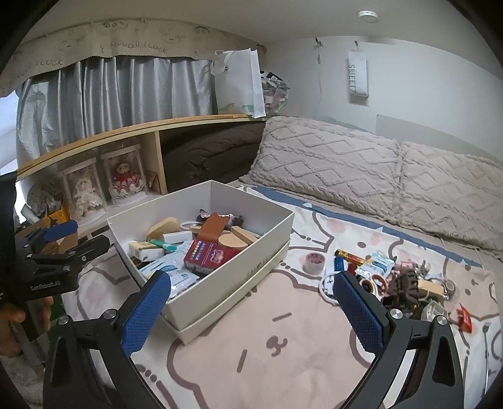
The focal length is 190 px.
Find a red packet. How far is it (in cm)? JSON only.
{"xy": [211, 253], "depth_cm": 31.5}
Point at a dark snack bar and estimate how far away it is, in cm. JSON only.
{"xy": [352, 256], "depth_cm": 40.3}
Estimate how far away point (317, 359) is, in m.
0.211
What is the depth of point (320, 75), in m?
0.988
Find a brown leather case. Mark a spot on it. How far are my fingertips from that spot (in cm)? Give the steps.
Where the fingertips would meet: pixel (254, 270), depth ≈ 12.9 cm
Brown leather case: pixel (214, 228), depth ≈ 41.7 cm
Ahead = object depth - fingertip depth = 41.7 - 12.9 = 28.8 cm
Right of the fingertips ≈ -8.6 cm
Down from the fingertips ≈ -1.0 cm
Total distance = sqrt(ahead^2 + right^2 + down^2) = sqrt(28.8^2 + (-8.6)^2 + (-1.0)^2) = 30.1 cm
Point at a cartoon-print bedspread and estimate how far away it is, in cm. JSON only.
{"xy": [283, 355], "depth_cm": 22.3}
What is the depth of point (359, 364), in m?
0.187
